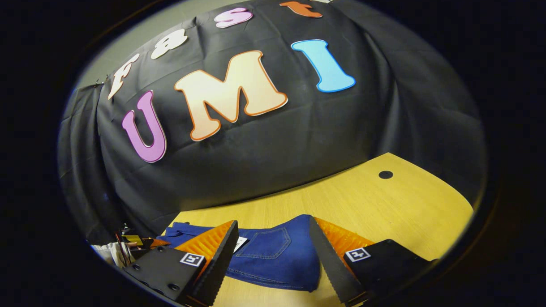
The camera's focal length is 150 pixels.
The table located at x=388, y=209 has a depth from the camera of 27.0 centimetres.
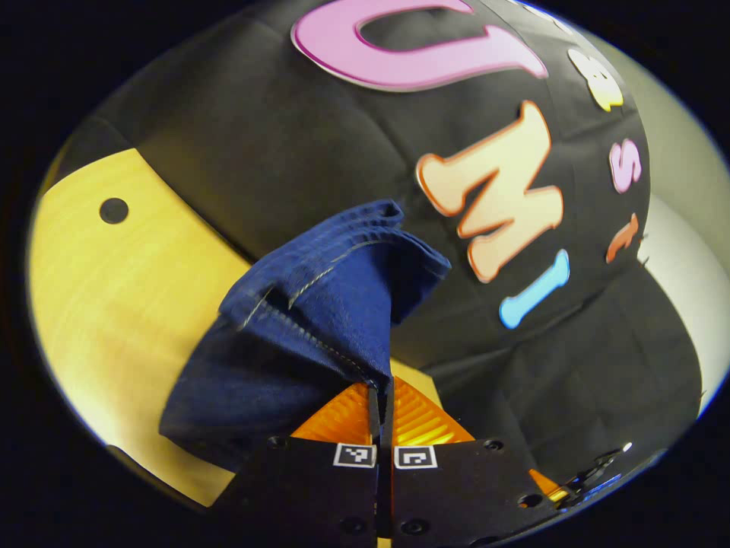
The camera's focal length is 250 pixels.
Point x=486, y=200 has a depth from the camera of 33.4 centimetres.
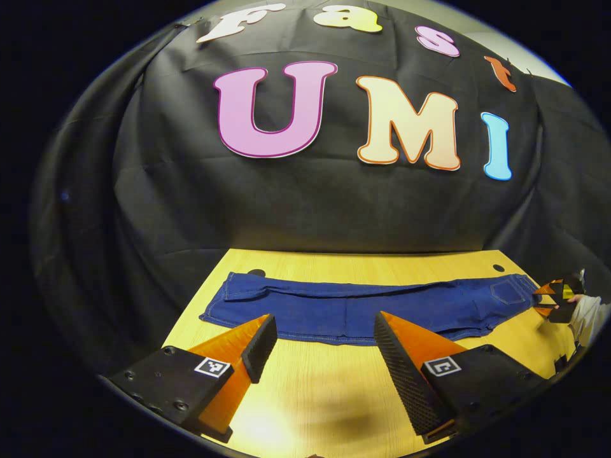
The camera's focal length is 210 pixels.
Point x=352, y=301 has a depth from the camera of 42.0 centimetres.
